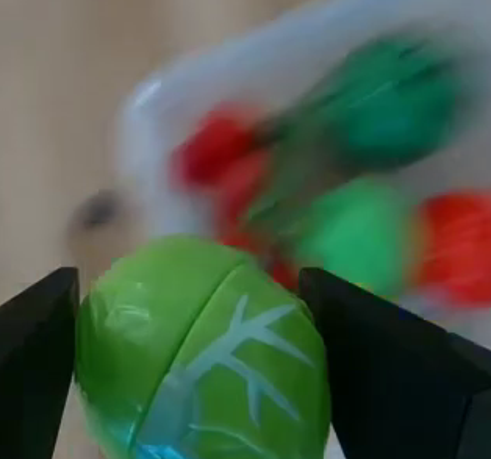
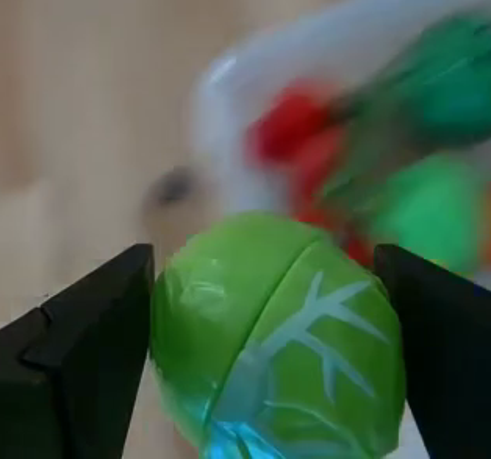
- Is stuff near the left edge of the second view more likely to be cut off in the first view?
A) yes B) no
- A
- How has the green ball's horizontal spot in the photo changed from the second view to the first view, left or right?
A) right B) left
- B
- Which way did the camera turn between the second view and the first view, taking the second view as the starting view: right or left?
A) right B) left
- A
